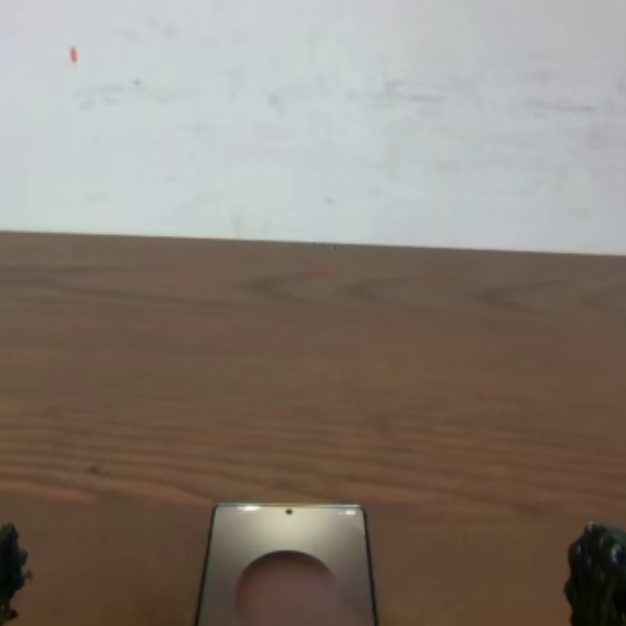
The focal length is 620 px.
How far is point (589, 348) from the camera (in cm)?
46.2
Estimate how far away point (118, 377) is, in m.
0.413
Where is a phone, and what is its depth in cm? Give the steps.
Location: (284, 623)
Endpoints: (201, 591), (373, 591)
Size in pixels = 373 − 201 = 172 px
True size ≈ 7.7 cm
Depth = focal length × true size ÷ size in pixels = 620 × 7.7 ÷ 172 = 27.8 cm
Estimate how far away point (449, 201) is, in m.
0.586
